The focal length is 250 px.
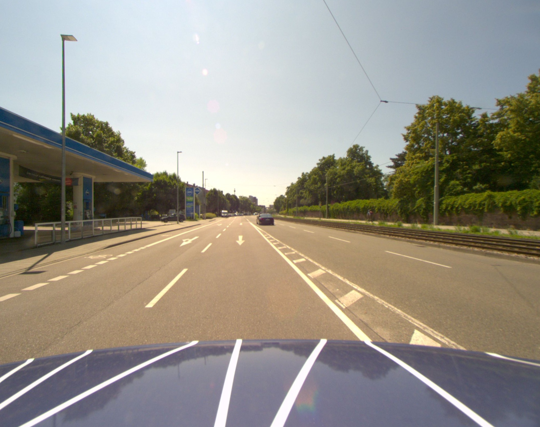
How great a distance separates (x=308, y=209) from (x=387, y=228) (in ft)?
158

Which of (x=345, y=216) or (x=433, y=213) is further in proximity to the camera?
(x=345, y=216)

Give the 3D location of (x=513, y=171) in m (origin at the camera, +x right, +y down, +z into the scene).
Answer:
(23.22, -4.01, 27.35)

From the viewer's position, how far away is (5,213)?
11.7 metres

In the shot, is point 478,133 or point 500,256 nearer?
point 500,256

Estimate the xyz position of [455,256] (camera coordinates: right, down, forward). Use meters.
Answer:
(6.84, 1.62, 10.32)

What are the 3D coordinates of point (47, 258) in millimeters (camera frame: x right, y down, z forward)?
(-8648, 1762, 8678)

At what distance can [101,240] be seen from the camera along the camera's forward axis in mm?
13503

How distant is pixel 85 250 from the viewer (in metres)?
10.6

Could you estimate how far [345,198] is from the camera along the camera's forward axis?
59.6 meters

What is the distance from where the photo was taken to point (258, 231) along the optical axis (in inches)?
845

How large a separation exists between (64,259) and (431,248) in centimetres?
1561

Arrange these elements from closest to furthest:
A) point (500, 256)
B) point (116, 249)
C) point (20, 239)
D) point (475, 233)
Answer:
point (500, 256), point (116, 249), point (20, 239), point (475, 233)

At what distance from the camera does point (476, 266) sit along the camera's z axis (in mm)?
8489

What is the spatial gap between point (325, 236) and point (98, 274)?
554 inches

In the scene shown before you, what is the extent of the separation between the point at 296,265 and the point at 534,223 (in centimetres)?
2174

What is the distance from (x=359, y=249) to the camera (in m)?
11.7

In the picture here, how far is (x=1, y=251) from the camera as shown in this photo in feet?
31.1

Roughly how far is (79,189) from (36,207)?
83.7ft

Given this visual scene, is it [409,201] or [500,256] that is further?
[409,201]

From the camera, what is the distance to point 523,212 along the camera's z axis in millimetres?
20848

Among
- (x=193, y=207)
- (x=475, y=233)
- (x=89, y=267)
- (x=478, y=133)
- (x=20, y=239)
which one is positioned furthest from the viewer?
(x=193, y=207)

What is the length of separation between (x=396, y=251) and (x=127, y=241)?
46.3 feet
